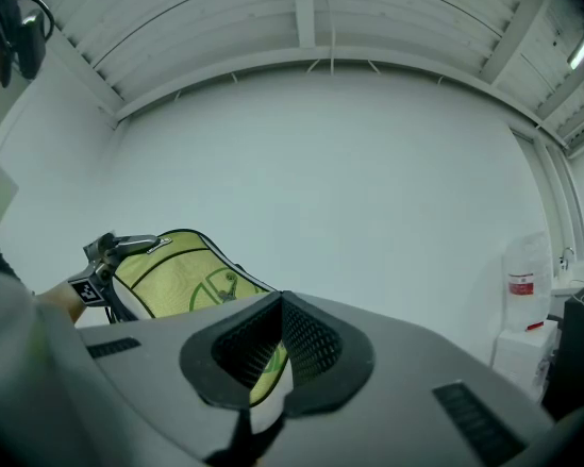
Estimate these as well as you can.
farther from camera: the point at (330, 114) or the point at (277, 302)? -> point at (330, 114)
So how far away from us is the point at (318, 223) in this picture? Give it in cm. -> 65.5
Is it the point at (297, 335) or the point at (198, 197) that's farther from the camera? -> point at (198, 197)
What distance is the point at (383, 272) from the camera at? Give it in cm. -> 63.0
Please report the distance between the lens and the point at (173, 162). Give it in cm. -> 67.6
Determine the distance from the point at (173, 162) to the point at (330, 114). Give it in cm. -> 87.9
